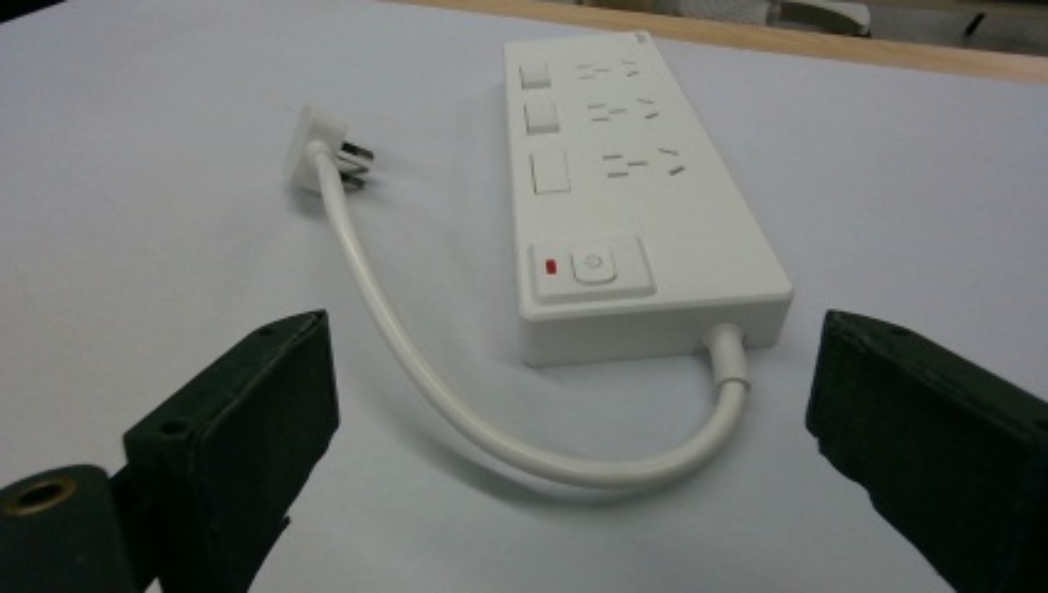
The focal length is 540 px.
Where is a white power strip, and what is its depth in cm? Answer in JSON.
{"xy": [648, 265], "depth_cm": 17.6}
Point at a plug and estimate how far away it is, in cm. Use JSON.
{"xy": [322, 129], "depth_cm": 23.4}
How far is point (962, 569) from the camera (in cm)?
6.7
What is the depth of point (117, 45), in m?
0.426
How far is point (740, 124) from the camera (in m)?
0.278
